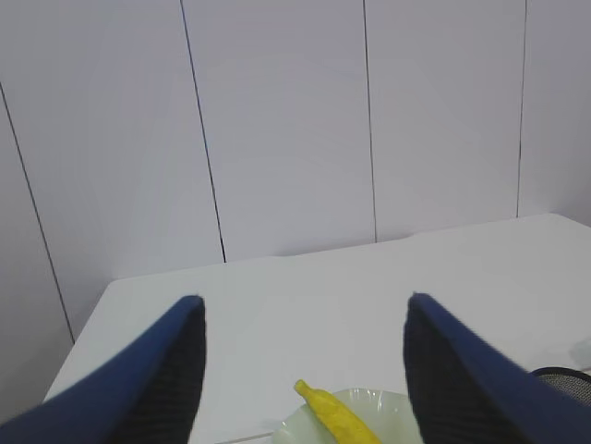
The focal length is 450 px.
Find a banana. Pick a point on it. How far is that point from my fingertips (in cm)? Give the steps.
Where the fingertips would meet: pixel (304, 326), depth: about 12.0 cm
Banana: pixel (347, 429), depth: about 52.9 cm
Forward = object depth - fingertip depth = 52.9 - 12.0 = 40.9 cm
Right of the fingertips: about 5.7 cm
Down from the fingertips: about 22.5 cm
Distance = sqrt(forward^2 + right^2 + down^2) = sqrt(40.9^2 + 5.7^2 + 22.5^2) = 47.0 cm
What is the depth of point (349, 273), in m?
1.01
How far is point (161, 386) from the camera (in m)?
0.09
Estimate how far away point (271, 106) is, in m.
1.04
